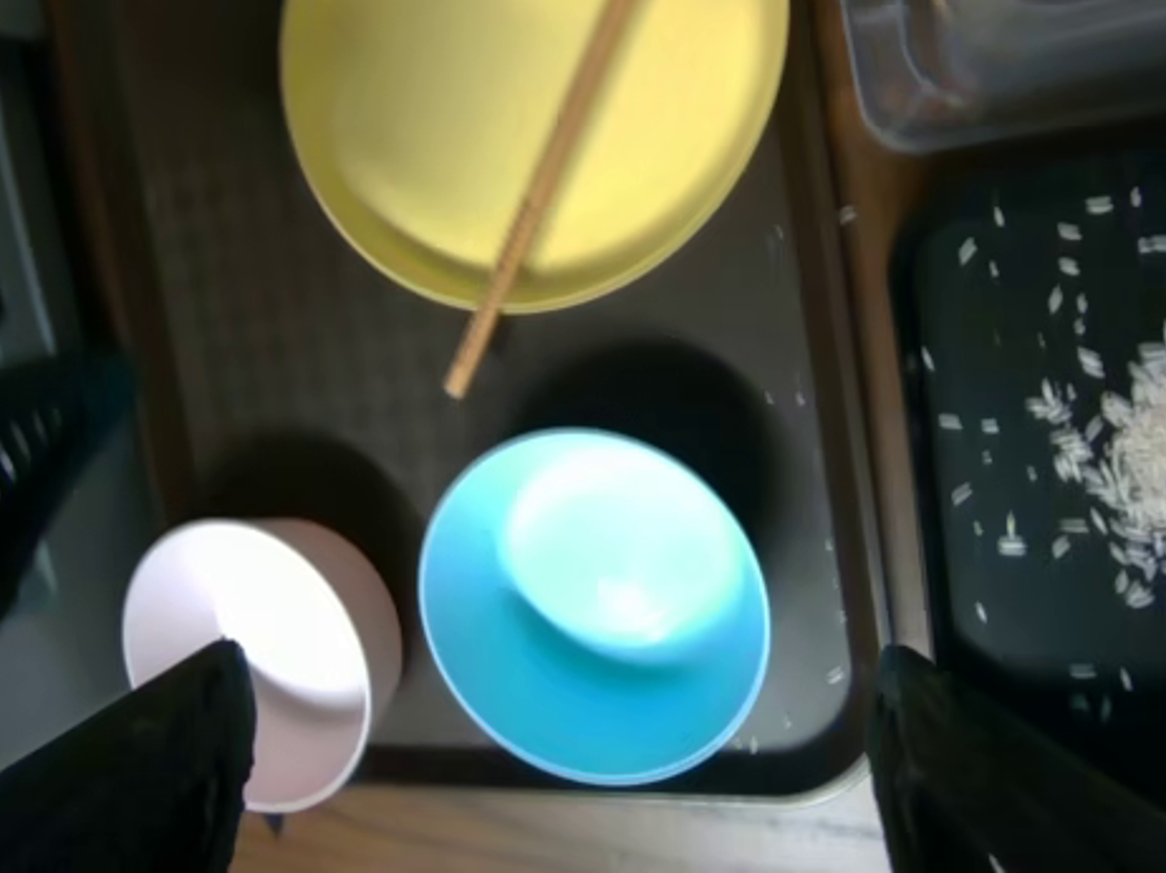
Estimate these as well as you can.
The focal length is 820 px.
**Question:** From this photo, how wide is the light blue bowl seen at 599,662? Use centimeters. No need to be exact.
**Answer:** Close to 12 centimeters.

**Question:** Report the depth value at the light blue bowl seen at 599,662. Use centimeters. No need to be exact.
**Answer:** Estimated at 32 centimeters.

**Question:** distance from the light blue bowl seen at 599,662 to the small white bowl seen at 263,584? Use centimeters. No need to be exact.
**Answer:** Roughly 15 centimeters in a straight line.

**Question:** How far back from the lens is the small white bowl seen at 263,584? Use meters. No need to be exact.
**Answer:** 0.35 meters from the camera.

